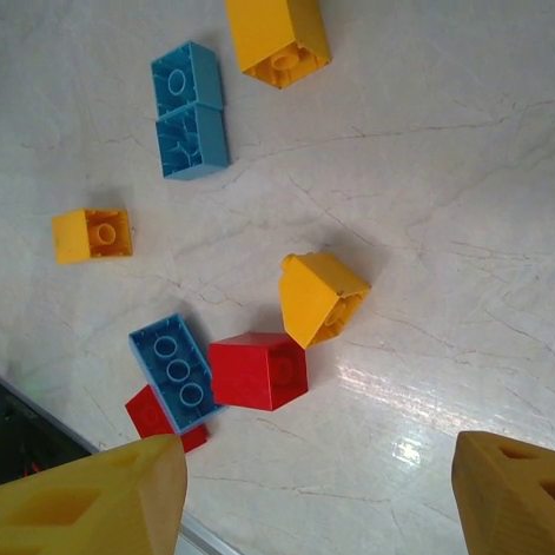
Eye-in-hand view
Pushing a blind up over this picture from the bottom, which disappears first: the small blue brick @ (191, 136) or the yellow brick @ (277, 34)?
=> The small blue brick.
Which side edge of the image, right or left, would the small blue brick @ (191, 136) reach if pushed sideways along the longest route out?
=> Right.
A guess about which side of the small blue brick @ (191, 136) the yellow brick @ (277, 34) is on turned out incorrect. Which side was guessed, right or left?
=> Left.
